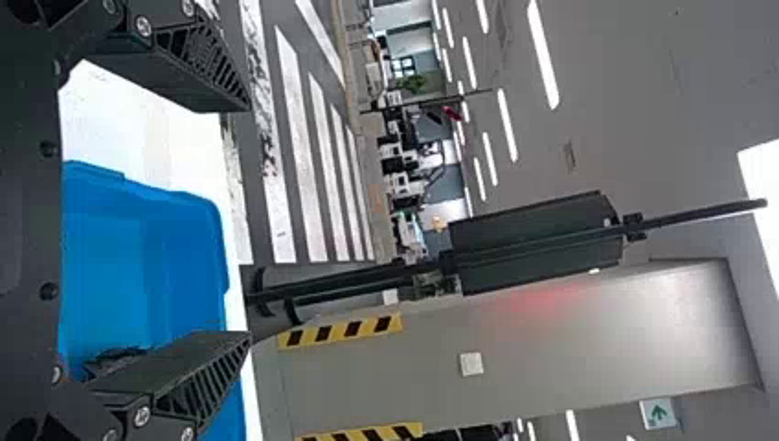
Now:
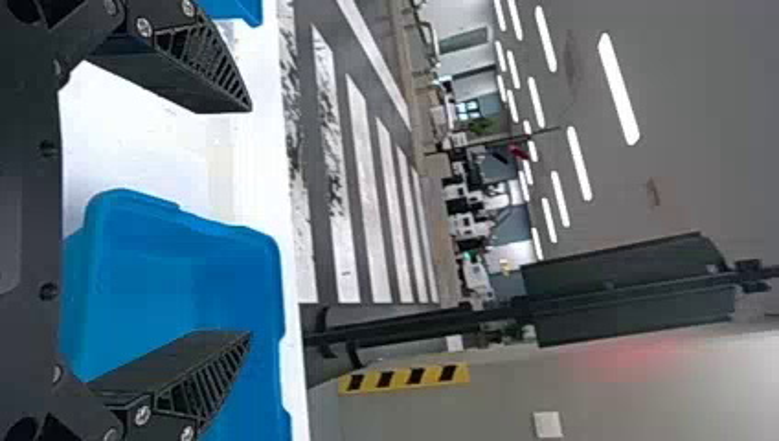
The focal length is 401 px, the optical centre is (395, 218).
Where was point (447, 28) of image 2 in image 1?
out of view
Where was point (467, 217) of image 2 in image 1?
[402, 177]
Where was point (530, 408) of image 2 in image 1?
[456, 350]
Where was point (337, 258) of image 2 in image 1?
[271, 219]
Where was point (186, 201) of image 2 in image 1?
[128, 168]
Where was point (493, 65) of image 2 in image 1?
[428, 21]
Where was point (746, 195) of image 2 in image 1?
[642, 158]
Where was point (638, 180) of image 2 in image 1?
[557, 143]
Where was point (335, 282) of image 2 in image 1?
[270, 243]
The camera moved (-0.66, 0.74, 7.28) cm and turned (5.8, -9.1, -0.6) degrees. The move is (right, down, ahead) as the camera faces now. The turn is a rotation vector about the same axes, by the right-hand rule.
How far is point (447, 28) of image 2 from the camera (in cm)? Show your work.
Same point in image 1: out of view, so can't triangulate
Depth ≈ 840.1 cm
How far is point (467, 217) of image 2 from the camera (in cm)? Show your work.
Same point in image 1: (402, 177)
Lens distortion: small
Without the rotation = (402, 177) rotated by (-5.8, 9.1, 0.6) degrees = (466, 218)
Parallax in x = 466 - 467 = -1 px, too small to triangulate
Depth ≈ 967.2 cm
